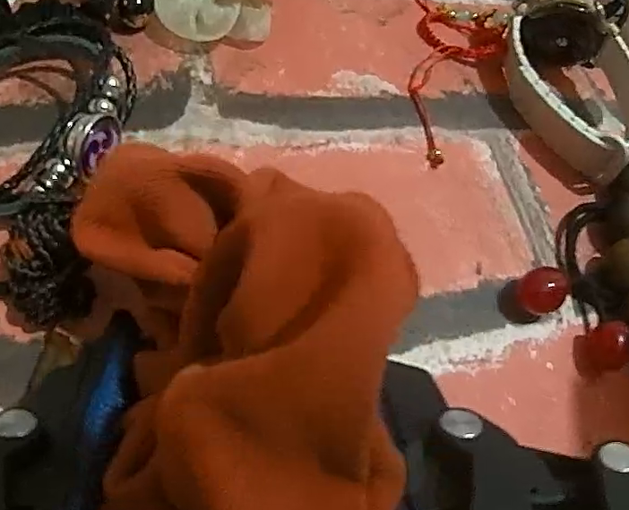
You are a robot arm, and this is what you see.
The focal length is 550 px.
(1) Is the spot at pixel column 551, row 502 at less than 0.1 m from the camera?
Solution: Yes
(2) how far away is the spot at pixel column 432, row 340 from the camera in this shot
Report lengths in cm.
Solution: 16 cm
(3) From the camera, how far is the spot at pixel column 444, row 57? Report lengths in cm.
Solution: 21 cm
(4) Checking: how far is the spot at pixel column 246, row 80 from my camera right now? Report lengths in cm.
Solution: 18 cm
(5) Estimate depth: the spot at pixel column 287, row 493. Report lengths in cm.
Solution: 7 cm
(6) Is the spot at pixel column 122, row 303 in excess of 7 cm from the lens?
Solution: Yes
